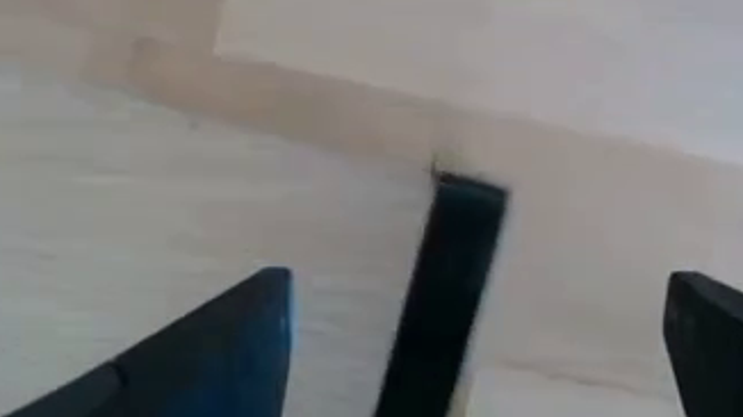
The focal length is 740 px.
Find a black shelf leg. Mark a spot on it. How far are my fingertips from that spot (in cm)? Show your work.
Where the fingertips would meet: at (491, 301), depth ~ 10.9 cm
Black shelf leg: at (445, 352), depth ~ 29.0 cm
Ahead = object depth - fingertip depth = 29.0 - 10.9 = 18.1 cm
Right of the fingertips ~ 0.0 cm
Down from the fingertips ~ 5.1 cm
Total distance = sqrt(ahead**2 + right**2 + down**2) = sqrt(18.1**2 + 0.0**2 + 5.1**2) = 18.8 cm
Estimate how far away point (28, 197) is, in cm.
28.6
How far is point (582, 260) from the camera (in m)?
0.289
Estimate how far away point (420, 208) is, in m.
0.288
